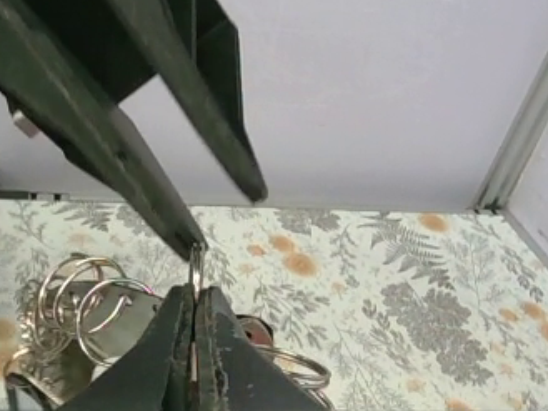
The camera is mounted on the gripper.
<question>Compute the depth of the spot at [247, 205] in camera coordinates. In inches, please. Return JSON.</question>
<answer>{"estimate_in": 33.9}</answer>
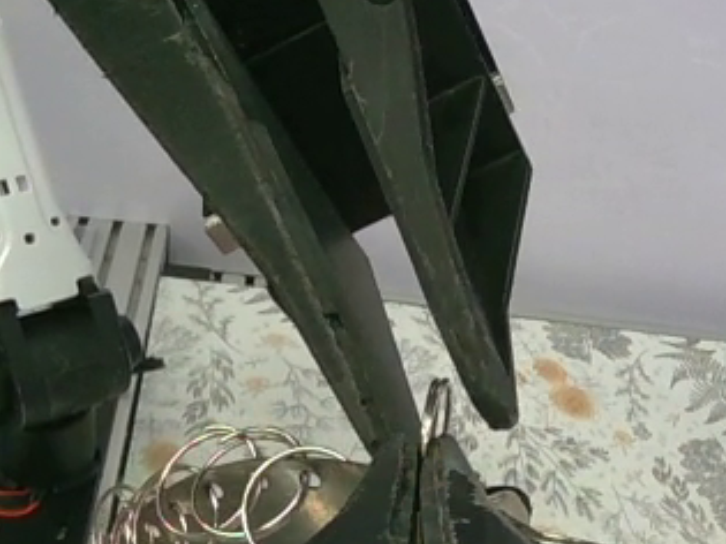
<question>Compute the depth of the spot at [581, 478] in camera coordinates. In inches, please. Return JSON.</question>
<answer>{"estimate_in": 27.3}</answer>
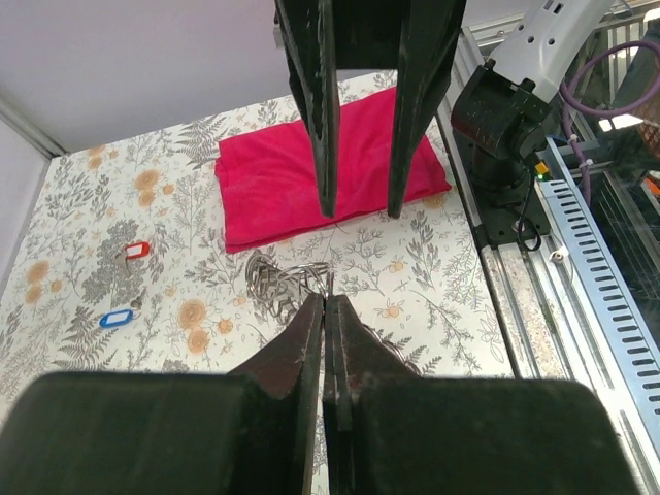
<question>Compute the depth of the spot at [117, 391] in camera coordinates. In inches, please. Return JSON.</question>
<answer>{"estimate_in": 1.3}</answer>
